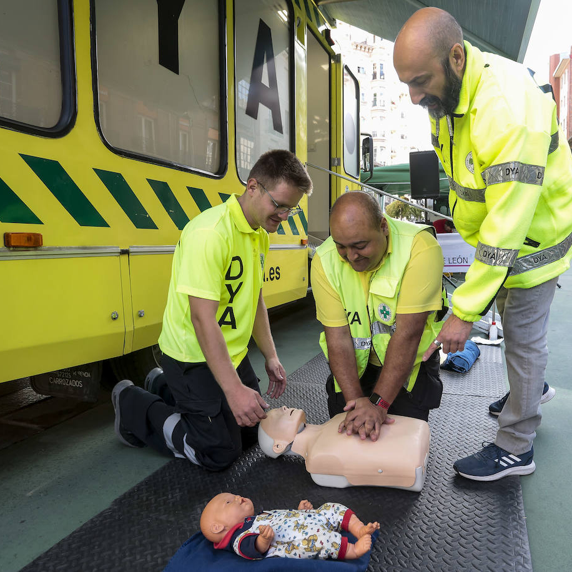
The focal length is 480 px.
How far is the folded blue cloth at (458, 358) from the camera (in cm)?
348.0
